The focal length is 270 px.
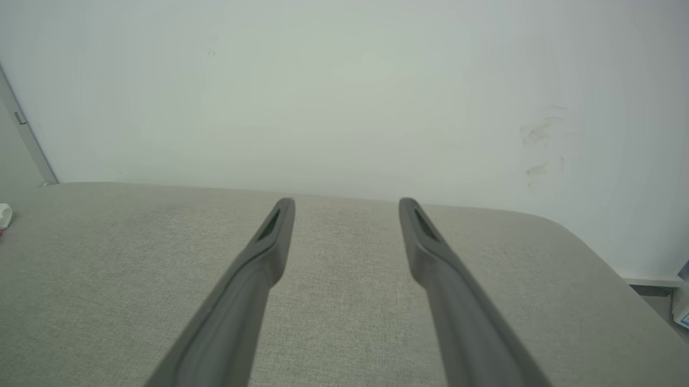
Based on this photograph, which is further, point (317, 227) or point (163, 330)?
point (317, 227)

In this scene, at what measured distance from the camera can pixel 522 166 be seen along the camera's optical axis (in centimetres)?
59.6

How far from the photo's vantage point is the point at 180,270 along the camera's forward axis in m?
0.31

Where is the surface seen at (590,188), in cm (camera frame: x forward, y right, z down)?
(59.6, 58.5, -0.3)

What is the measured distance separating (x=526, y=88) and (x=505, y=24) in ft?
0.44

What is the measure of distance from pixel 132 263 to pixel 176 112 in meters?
0.47

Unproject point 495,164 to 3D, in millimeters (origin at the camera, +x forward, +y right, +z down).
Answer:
(603, 355, -60)

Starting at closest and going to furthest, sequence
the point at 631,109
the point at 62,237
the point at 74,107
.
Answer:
the point at 62,237, the point at 631,109, the point at 74,107

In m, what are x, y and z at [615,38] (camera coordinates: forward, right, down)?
(0.465, 0.521, -0.290)

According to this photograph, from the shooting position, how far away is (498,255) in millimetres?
357

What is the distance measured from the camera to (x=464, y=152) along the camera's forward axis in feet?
1.97

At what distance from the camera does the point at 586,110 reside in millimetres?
527

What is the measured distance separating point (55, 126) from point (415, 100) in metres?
1.01

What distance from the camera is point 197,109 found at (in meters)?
0.64

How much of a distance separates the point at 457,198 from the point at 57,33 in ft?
3.52

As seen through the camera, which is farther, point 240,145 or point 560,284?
point 240,145

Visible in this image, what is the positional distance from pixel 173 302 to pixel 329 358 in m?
0.18

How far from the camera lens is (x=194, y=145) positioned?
68.7 centimetres

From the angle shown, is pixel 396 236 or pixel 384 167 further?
pixel 384 167

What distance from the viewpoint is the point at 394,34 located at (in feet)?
1.70

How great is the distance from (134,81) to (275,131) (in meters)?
0.37

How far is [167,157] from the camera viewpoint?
28.11 inches

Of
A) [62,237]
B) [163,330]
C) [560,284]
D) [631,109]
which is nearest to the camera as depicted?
[163,330]
